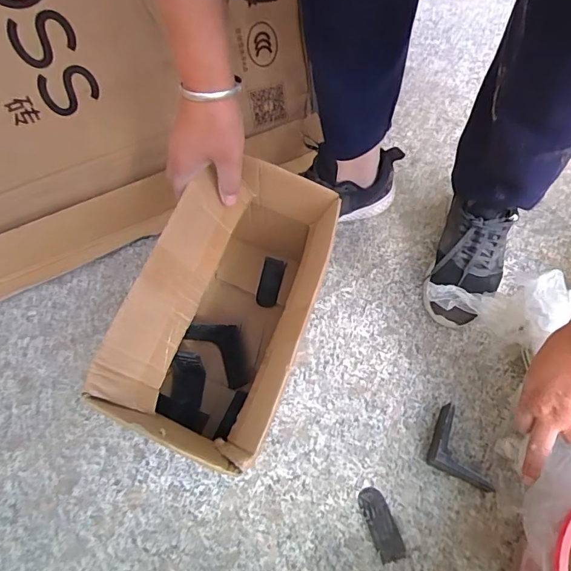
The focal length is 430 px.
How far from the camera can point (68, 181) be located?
63.8 centimetres

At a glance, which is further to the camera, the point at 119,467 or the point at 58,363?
the point at 58,363

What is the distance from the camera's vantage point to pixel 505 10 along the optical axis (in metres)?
0.988

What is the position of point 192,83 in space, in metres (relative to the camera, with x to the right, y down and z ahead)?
(-0.082, -0.179, 0.381)

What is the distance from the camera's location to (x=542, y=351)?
0.412 meters

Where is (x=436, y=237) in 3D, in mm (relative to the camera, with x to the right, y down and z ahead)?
(247, -79, 685)

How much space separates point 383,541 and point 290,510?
0.109 m

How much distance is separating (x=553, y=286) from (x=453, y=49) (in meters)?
0.696

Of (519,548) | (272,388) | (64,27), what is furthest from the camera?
(64,27)

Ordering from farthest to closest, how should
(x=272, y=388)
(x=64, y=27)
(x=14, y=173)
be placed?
(x=14, y=173), (x=64, y=27), (x=272, y=388)

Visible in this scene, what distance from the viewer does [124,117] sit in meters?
0.623

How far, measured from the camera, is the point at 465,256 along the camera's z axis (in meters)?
0.586

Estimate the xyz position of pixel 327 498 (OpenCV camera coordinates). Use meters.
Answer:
(0.050, 0.251, 0.502)

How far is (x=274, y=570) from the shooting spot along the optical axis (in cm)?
46.8

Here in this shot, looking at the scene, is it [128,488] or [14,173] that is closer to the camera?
[128,488]

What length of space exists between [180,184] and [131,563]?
41.3 centimetres

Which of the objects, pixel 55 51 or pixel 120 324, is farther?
pixel 55 51

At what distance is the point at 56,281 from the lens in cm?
63.8

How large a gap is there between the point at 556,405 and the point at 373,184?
384 millimetres

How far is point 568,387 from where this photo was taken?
0.384 m

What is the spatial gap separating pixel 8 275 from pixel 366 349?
51.7 centimetres

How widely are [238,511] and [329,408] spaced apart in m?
0.161

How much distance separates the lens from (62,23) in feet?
1.706
